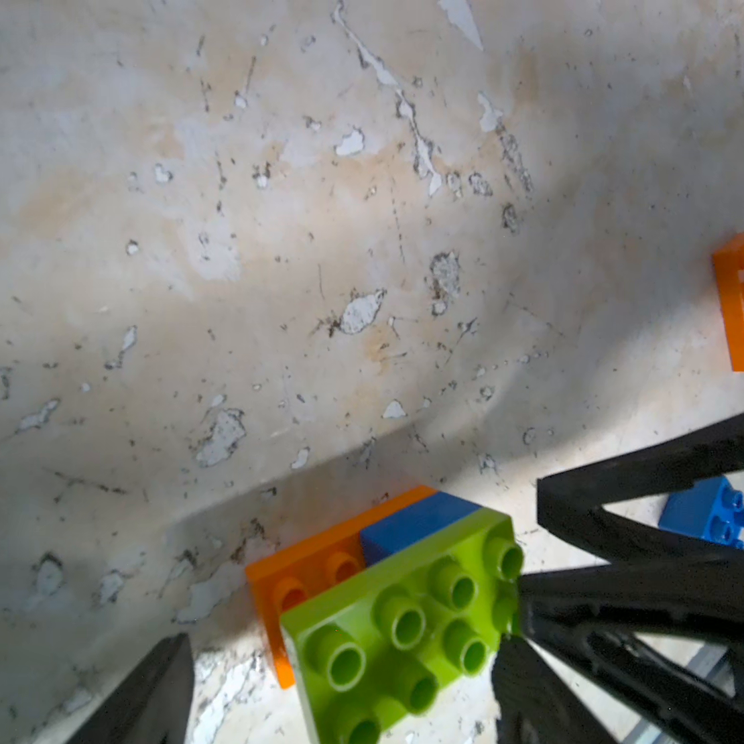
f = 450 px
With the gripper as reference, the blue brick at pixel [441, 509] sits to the right.
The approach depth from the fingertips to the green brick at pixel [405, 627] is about 0.8 centimeters.
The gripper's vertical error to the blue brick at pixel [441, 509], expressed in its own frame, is 0.5 centimeters up.
